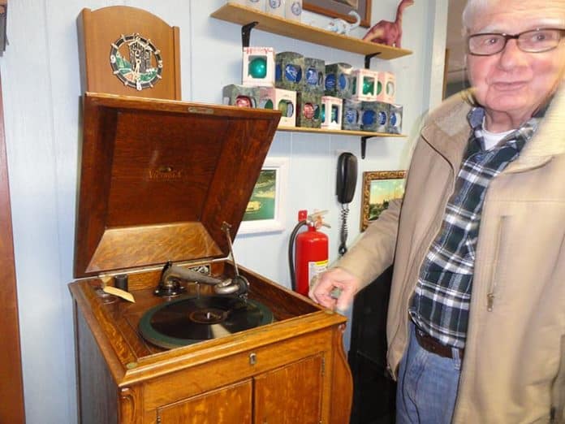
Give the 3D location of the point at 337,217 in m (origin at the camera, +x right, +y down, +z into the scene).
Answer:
(0.28, 0.03, 2.04)

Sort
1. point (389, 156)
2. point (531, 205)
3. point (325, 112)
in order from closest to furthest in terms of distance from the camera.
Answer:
point (531, 205) → point (325, 112) → point (389, 156)

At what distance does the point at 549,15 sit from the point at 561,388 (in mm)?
781

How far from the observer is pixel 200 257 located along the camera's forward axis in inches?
55.8

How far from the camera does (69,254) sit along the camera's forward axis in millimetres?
1371

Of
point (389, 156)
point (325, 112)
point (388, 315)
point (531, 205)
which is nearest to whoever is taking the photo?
point (531, 205)

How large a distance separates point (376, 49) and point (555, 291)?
145 centimetres

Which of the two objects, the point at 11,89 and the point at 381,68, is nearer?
the point at 11,89

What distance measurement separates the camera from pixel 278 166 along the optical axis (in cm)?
177

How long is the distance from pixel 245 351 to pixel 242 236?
863 millimetres

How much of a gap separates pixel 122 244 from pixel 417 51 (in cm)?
191

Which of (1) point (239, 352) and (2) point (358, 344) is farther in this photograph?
(2) point (358, 344)

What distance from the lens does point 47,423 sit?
139cm

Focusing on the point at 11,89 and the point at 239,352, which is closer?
the point at 239,352

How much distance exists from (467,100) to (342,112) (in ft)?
2.65

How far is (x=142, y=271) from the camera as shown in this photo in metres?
1.32

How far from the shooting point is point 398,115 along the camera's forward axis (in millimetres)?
2018

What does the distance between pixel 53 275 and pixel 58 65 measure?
700 mm

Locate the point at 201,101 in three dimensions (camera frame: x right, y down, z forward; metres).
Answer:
(-0.32, -0.44, 1.55)

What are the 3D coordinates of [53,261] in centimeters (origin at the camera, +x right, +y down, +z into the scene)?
(-78, 17, 135)

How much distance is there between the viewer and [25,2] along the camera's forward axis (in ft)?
3.97

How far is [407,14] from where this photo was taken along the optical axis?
7.09ft

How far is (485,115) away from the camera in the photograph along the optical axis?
104 cm
